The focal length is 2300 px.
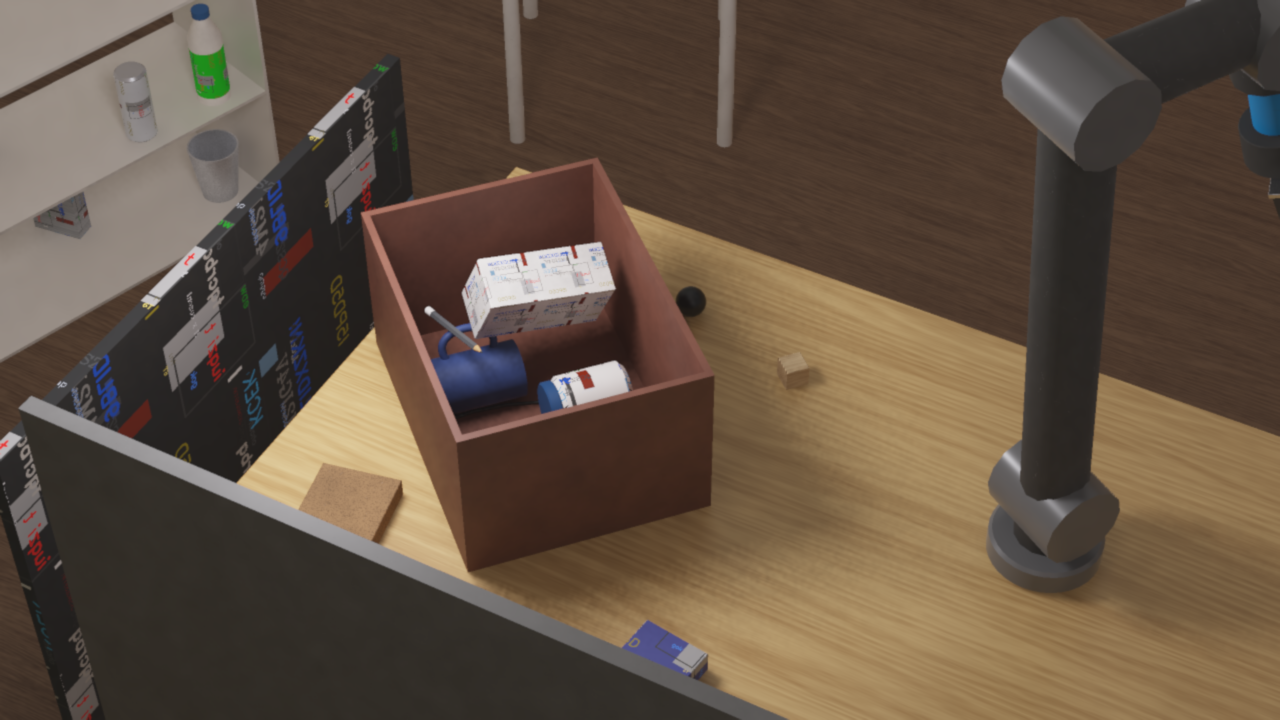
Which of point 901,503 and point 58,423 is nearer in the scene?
point 58,423

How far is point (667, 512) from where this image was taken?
2.697m

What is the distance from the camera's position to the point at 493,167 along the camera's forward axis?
4.167 m

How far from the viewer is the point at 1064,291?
2297 mm

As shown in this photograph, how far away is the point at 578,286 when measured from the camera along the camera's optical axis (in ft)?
8.996

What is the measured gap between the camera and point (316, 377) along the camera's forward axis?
324.3cm

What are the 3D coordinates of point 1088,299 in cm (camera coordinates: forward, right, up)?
(230.8, 45.1, 6.1)

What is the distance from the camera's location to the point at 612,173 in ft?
13.630

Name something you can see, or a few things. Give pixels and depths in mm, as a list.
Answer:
- block (793, 370): 2833 mm
- pencil (452, 330): 2766 mm

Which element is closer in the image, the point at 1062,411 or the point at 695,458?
the point at 1062,411

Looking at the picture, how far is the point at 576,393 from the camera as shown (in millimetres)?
2734

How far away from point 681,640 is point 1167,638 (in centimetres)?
54.7

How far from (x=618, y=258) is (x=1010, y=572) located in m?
0.611

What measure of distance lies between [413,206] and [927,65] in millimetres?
1845

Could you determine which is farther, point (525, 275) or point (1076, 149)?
point (525, 275)

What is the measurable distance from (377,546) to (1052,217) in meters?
0.724

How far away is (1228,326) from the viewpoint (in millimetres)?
3871

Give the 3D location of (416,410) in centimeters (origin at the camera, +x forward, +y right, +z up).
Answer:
(271.8, -26.4, -6.0)
